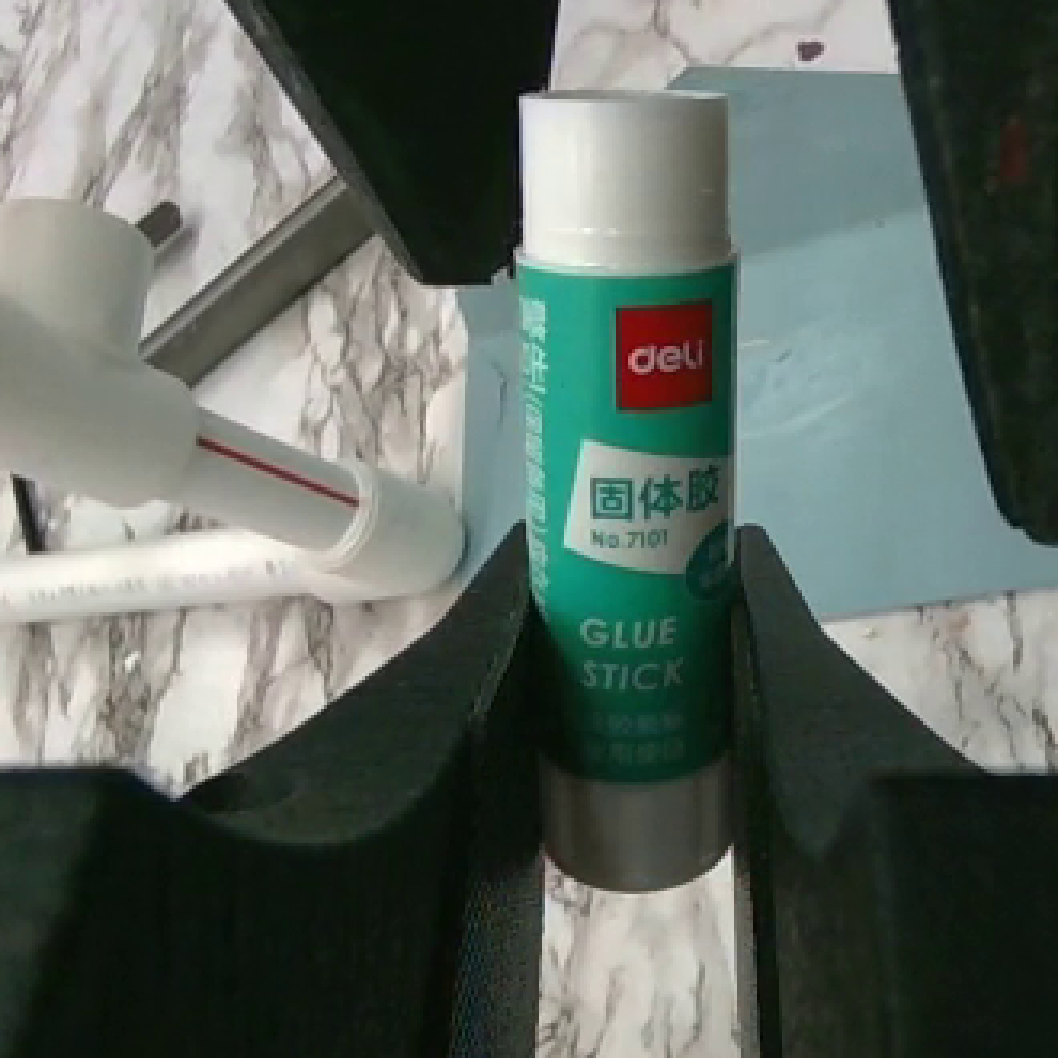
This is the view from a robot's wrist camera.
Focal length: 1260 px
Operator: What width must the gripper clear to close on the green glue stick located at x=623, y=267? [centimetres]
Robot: About 1.8 centimetres
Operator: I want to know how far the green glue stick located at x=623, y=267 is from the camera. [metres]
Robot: About 0.102 metres
